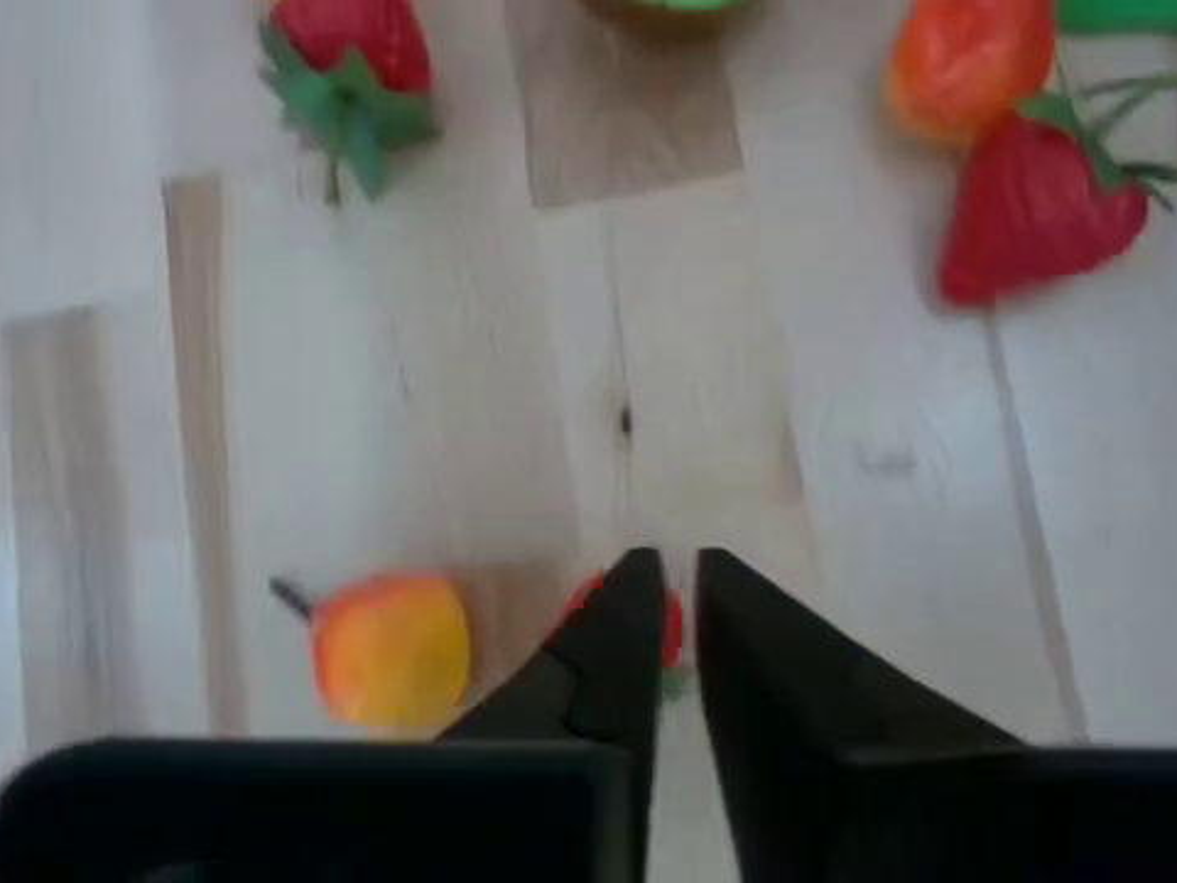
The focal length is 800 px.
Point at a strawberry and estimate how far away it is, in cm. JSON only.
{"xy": [1053, 199], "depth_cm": 13.4}
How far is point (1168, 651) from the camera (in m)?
0.149
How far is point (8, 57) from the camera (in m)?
0.195
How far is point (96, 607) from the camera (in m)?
0.177
